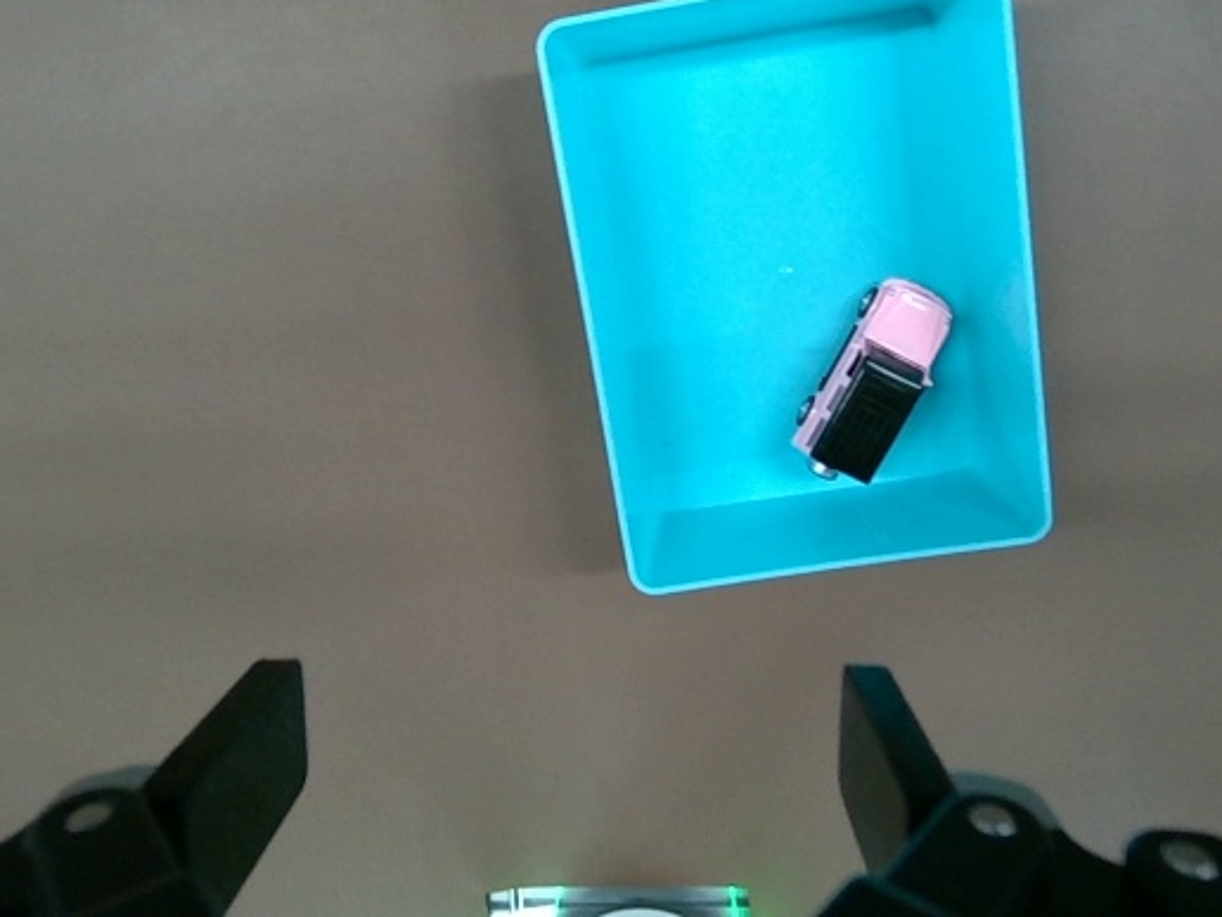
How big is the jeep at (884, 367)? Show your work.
Physical span ≈ 13.0 cm
Endpoints: (824, 474), (928, 291)
Apparent span = √((928 - 824)² + (474 - 291)²) = 210 px
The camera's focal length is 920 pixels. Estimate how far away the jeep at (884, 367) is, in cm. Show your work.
Distance = focal length × physical span / apparent span = 920 × 13.0 / 210 = 57.0 cm
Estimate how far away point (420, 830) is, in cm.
67.5
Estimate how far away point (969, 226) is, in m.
0.55
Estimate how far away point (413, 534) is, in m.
0.63
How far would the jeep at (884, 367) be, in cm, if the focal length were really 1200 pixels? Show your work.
Distance = focal length × physical span / apparent span = 1200 × 13.0 / 210 = 74.3 cm
